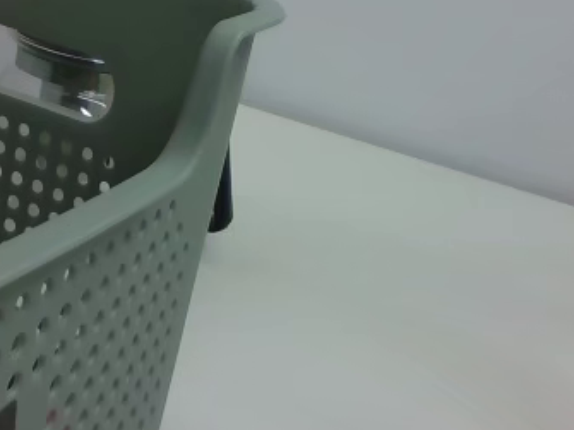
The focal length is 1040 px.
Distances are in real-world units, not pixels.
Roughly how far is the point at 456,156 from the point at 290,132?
5.77 inches

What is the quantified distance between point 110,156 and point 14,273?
189 mm

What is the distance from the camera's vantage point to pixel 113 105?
0.383 meters

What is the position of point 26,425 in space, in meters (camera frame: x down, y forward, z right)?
(0.051, 0.247, -0.062)

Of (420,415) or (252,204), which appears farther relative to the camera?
(252,204)

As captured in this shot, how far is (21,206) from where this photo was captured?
0.410 meters

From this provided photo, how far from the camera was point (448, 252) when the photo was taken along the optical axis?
28.35 inches

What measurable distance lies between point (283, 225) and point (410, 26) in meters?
0.291

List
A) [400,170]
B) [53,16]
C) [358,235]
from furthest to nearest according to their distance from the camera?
[400,170], [358,235], [53,16]

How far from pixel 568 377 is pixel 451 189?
0.293m

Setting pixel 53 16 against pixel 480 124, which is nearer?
pixel 53 16

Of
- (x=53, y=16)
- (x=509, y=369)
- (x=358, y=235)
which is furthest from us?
(x=358, y=235)

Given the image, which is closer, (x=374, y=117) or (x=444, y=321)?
(x=444, y=321)

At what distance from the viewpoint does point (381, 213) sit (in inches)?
30.16

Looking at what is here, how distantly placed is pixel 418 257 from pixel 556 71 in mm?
272

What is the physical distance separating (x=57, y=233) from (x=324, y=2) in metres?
0.735

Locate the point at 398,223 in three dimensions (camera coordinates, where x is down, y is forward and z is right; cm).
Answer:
(0.6, 75.4, 7.8)

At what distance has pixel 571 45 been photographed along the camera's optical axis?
2.882 ft

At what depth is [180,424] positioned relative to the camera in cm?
45.2

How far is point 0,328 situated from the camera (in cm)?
21.9

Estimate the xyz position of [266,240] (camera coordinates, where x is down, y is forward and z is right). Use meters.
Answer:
(0.017, 0.670, -0.013)

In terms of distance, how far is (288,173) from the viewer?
2.641 ft

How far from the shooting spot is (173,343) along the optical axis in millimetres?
352
